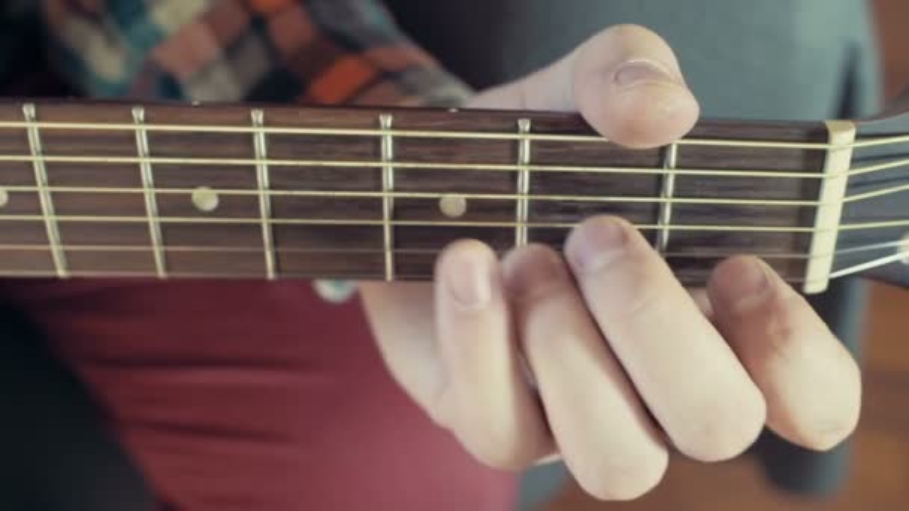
What is the depth value of the fret wire @ (44, 189)? In inches, please.
19.8 inches

So how far away from us is the spot at (362, 428) in this picture? In inches, please.
25.0 inches

The spot at (262, 142) — depth? In inches, please.
19.3 inches

How much distance lies between the spot at (262, 142) and the fret wire @ (44, 189), point to point? In inches, please.
2.6 inches

Estimate depth: the spot at (5, 410). In inches, please.
23.7 inches

